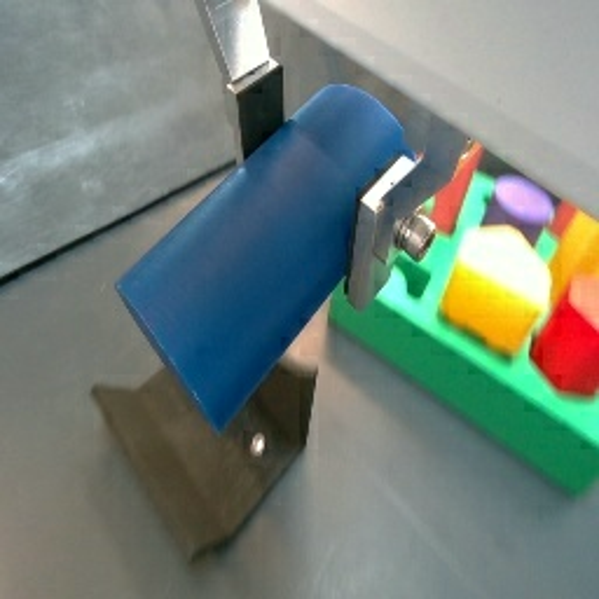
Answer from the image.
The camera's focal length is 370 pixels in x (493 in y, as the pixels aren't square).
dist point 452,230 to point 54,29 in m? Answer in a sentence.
The distance of point 452,230 from point 54,29 is about 0.453 m.

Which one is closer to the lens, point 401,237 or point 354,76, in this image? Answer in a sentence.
The nearer to the camera, of point 401,237 and point 354,76, is point 401,237.

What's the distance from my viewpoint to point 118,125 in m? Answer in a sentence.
From the viewpoint of this photo, point 118,125 is 0.419 m away.

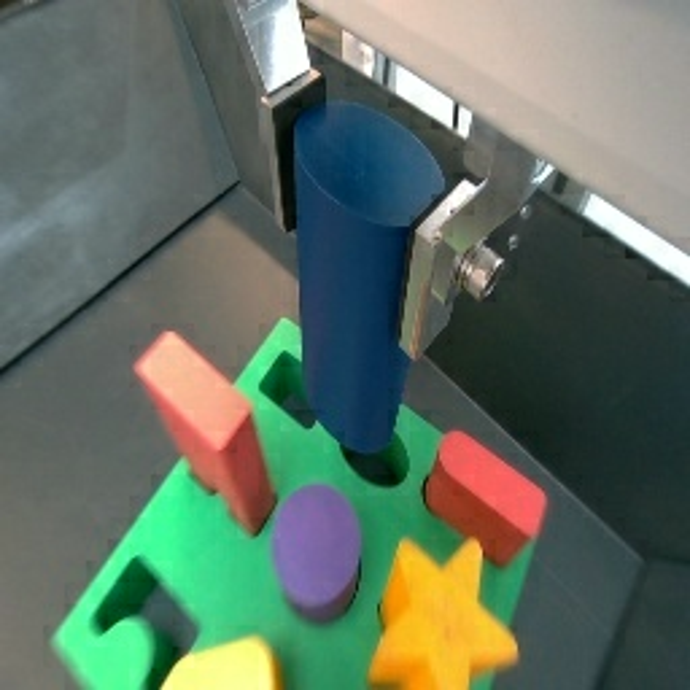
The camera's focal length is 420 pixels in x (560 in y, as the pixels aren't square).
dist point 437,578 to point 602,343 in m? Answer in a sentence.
The distance of point 437,578 from point 602,343 is about 0.196 m.

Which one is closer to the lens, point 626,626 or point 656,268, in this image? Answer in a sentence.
The nearer to the camera, of point 626,626 and point 656,268, is point 656,268.

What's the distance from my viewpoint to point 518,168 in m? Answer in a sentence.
From the viewpoint of this photo, point 518,168 is 0.097 m away.

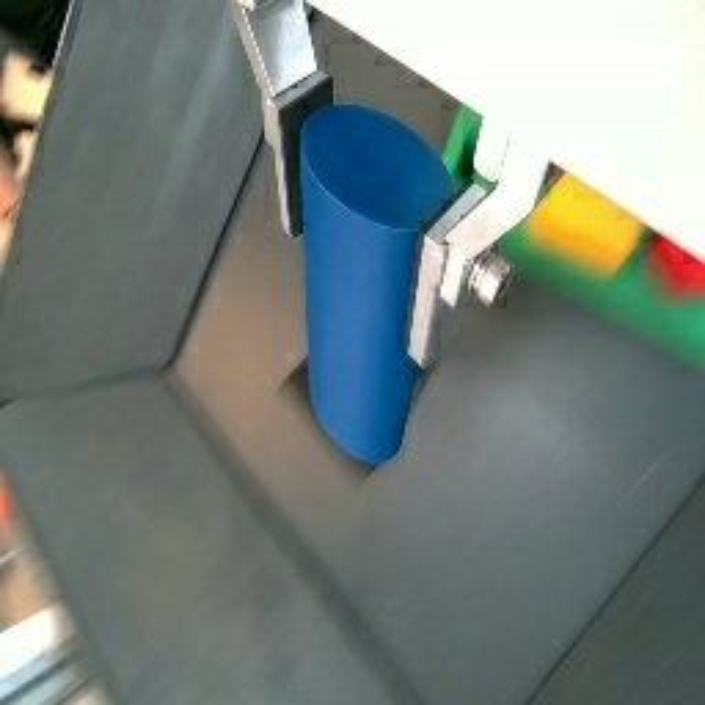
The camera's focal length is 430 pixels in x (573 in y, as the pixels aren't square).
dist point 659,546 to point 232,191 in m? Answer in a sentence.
The distance of point 659,546 from point 232,191 is about 0.500 m.

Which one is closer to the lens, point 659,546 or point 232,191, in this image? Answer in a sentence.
The nearer to the camera, of point 659,546 and point 232,191, is point 659,546.

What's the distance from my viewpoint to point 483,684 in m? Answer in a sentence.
From the viewpoint of this photo, point 483,684 is 0.405 m away.

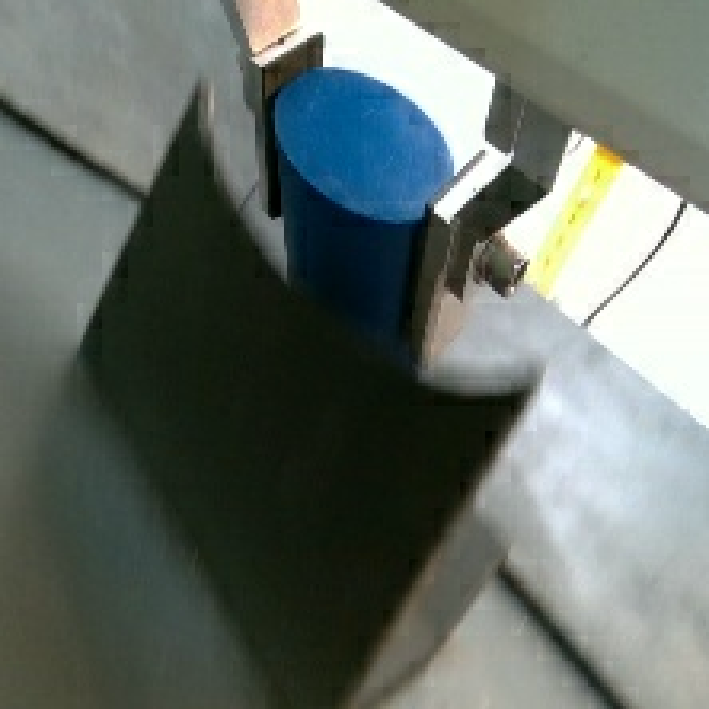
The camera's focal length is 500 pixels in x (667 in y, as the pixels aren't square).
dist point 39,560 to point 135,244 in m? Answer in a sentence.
The distance of point 39,560 from point 135,244 is about 0.084 m.

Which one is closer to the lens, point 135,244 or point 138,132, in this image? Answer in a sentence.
The nearer to the camera, of point 135,244 and point 138,132, is point 135,244.

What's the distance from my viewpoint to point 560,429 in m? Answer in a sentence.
From the viewpoint of this photo, point 560,429 is 0.365 m away.

